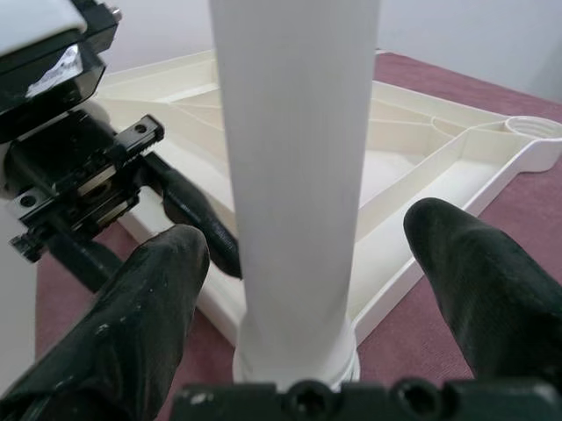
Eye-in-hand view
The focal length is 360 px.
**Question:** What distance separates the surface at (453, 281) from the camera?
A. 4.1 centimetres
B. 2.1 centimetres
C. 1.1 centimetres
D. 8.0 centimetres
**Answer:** D

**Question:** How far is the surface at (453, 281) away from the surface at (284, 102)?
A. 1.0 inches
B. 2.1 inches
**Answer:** B

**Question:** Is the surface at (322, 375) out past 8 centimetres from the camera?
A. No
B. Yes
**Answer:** B

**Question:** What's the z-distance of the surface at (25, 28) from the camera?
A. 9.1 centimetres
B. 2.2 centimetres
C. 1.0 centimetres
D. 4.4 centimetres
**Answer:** A

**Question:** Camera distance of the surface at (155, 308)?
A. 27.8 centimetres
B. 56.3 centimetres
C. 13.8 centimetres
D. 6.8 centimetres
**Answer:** D

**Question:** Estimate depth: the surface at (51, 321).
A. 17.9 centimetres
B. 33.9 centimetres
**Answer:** A

